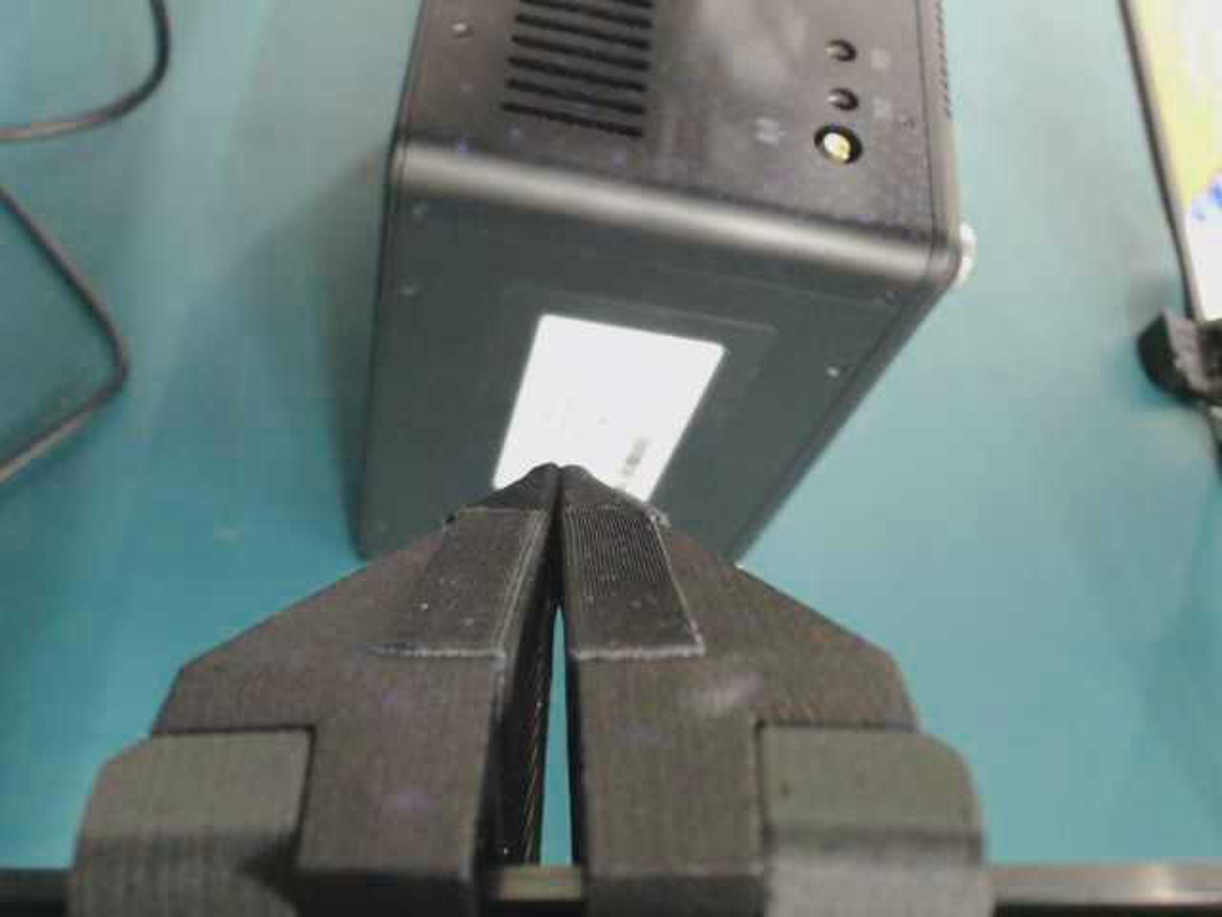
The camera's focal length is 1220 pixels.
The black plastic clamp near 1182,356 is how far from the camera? Roughly 0.495 m.
